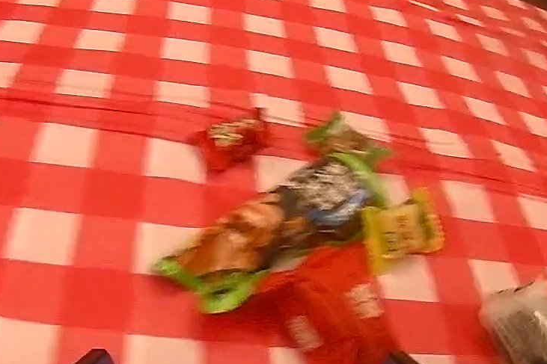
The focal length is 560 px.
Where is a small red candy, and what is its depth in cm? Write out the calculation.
Position in the image: (233, 137)
Edge pixels: (200, 155), (268, 127)
Size in the image = √((268 − 200)² + (155 − 127)²) = 74 px
Real size ≈ 3.6 cm
Depth = focal length × real size ÷ size in the image = 560 × 3.6 ÷ 74 = 27.2 cm
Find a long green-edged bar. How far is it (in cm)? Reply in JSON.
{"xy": [266, 230], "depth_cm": 22.1}
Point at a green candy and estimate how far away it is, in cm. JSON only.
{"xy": [341, 133], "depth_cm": 29.1}
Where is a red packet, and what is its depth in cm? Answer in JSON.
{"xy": [337, 331], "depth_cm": 19.8}
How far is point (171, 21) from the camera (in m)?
0.362
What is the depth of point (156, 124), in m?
0.282
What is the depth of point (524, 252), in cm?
28.2
